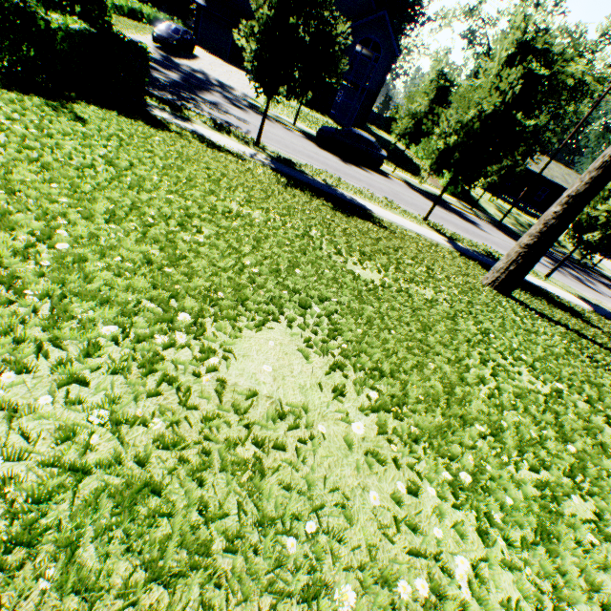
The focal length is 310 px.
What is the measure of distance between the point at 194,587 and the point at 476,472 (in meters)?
2.04

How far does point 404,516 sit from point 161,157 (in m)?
6.88

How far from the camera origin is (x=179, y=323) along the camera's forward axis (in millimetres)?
2393

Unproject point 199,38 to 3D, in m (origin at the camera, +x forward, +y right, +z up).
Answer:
(32.69, -11.39, 28.55)

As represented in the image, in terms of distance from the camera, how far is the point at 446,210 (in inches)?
784

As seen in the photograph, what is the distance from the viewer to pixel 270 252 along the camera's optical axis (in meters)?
4.15

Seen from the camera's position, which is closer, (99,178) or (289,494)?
(289,494)

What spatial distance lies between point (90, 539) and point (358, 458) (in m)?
1.48

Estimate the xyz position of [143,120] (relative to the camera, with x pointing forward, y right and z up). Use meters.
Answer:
(8.80, -4.66, 5.32)

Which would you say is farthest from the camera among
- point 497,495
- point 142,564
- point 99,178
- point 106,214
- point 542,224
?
point 542,224

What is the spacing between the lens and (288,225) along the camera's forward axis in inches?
235

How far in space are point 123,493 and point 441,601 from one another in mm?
1655

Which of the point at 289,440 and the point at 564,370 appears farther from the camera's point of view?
the point at 564,370

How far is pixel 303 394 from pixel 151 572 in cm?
133

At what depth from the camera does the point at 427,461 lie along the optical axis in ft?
7.30

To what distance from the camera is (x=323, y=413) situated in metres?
2.25

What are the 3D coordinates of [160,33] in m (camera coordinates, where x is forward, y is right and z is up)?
(23.39, -11.07, 20.80)

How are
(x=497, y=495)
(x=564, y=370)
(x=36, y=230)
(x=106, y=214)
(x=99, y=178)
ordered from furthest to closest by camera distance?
(x=564, y=370), (x=99, y=178), (x=106, y=214), (x=36, y=230), (x=497, y=495)

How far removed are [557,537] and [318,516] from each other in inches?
71.7

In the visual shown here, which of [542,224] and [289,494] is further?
[542,224]

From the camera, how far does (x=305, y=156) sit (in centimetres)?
1553

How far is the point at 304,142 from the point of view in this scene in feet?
60.3

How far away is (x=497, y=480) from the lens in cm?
231
